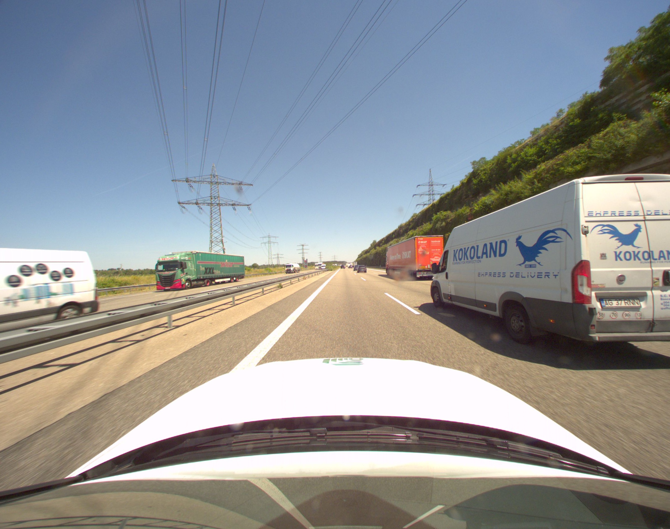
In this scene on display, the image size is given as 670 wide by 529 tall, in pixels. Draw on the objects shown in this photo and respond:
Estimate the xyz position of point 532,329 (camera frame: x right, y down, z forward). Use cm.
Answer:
(351, 120, 457)

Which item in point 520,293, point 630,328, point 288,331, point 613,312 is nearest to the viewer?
point 630,328

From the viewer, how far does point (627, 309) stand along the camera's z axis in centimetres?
287

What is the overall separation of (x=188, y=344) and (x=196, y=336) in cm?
62

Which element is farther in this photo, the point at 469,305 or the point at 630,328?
the point at 469,305

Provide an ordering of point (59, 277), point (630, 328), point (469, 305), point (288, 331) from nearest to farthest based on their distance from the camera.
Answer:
point (630, 328) < point (288, 331) < point (469, 305) < point (59, 277)

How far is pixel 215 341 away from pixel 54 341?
228cm

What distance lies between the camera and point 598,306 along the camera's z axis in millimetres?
3197

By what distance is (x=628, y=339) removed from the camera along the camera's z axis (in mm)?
2860

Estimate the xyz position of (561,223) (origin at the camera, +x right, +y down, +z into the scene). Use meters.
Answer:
(3.36, -0.60, 3.79)

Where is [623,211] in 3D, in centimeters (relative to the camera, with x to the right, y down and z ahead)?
(337, -60, 298)

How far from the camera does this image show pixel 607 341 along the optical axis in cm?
311

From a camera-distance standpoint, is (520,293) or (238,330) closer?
(520,293)

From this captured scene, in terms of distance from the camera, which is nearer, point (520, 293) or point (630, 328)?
point (630, 328)

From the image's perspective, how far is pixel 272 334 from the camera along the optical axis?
5657 millimetres

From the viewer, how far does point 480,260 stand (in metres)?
5.96

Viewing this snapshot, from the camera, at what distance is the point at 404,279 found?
24804 millimetres

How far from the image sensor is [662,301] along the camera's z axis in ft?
8.45

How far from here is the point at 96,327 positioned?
4372 millimetres

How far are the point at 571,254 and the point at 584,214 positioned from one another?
566 mm

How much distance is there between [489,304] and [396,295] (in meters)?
6.88

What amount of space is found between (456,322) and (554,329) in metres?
2.54

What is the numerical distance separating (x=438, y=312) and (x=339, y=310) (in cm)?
315
